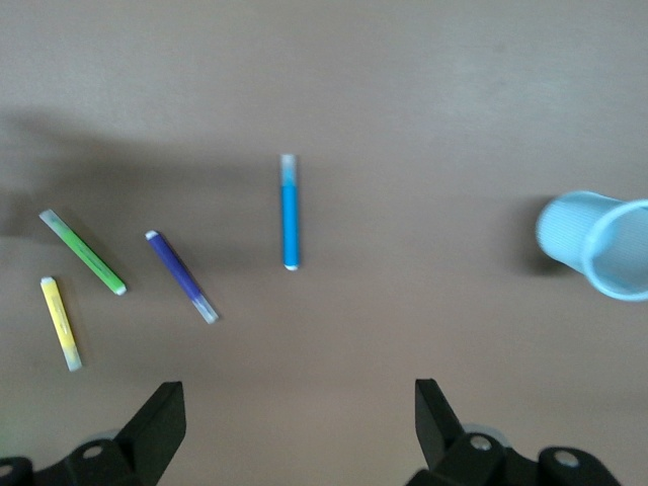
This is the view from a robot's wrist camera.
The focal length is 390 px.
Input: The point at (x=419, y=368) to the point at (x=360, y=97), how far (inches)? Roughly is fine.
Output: approximately 13 inches
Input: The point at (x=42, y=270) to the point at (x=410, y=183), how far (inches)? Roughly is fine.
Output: approximately 19 inches
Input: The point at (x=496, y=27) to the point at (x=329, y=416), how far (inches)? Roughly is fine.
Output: approximately 19 inches
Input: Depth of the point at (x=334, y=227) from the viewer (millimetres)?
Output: approximately 452 millimetres
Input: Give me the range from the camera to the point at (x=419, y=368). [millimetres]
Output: approximately 492 millimetres
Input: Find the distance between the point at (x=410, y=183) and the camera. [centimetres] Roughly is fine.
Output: approximately 43 centimetres
